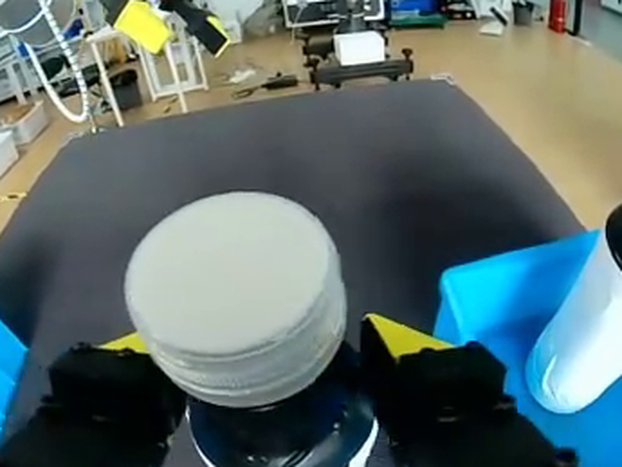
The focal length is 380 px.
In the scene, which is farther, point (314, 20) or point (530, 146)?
point (314, 20)

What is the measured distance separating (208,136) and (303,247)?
1.593 ft

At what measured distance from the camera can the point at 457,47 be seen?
275.0 centimetres

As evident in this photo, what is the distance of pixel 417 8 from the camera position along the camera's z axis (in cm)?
326.1

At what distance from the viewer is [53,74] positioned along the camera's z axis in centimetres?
195.1

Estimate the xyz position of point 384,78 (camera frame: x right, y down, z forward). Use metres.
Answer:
(0.509, -1.034, 2.390)

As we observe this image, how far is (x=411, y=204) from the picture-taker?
14.38 inches

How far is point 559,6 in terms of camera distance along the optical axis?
110.88 inches

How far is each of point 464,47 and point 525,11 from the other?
1293 millimetres

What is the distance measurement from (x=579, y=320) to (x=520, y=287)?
0.227ft

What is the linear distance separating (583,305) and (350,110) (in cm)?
42.9

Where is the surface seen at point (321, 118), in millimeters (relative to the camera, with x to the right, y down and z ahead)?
(16, -159, 511)

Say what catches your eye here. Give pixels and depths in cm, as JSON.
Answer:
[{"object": "cap", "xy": [235, 296], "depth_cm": 5.8}]

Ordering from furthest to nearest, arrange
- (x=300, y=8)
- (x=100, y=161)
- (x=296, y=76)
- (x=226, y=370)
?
1. (x=300, y=8)
2. (x=296, y=76)
3. (x=100, y=161)
4. (x=226, y=370)

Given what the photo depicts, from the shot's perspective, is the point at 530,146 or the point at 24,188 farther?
the point at 24,188

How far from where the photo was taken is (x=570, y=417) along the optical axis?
18.9 cm

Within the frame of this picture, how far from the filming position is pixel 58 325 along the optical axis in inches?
11.37

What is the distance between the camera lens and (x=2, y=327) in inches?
9.25
